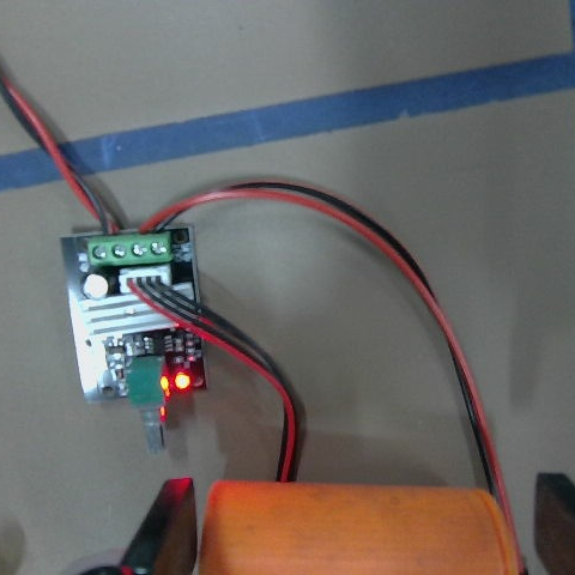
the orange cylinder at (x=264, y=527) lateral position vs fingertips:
1.0 in to the left
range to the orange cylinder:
5.6 in
